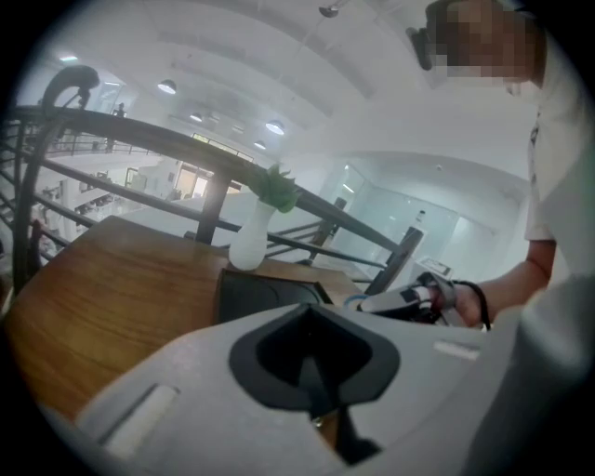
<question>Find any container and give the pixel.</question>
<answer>265,296</answer>
